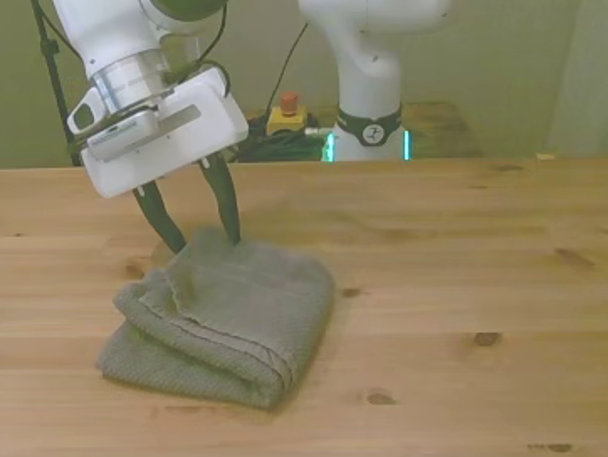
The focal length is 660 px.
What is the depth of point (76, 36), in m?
0.685
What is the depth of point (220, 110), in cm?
67.5
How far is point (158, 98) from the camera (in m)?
0.701
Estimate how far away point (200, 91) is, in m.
0.677
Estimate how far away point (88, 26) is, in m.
0.675
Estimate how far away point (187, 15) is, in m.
0.641
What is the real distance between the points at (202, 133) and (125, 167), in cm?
11.0
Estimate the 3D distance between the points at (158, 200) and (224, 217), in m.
0.090
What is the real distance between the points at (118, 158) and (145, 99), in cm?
8.7
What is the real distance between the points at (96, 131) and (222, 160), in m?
0.144
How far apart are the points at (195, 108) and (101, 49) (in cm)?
11.3
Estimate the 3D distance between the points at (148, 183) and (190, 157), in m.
0.077
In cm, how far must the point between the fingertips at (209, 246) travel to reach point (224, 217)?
5.0
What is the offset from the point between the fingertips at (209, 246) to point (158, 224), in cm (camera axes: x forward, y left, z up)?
0.4, 5.8, 2.5
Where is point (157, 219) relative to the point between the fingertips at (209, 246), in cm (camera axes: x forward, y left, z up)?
0.2, 6.0, 3.0
